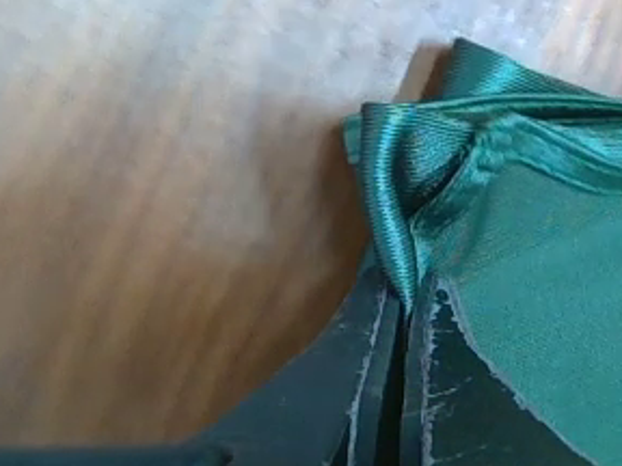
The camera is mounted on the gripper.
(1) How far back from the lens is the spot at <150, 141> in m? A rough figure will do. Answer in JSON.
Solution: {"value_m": 0.15}
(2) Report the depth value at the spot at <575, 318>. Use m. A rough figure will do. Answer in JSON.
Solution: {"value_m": 0.16}
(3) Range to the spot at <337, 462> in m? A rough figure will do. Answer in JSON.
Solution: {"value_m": 0.07}
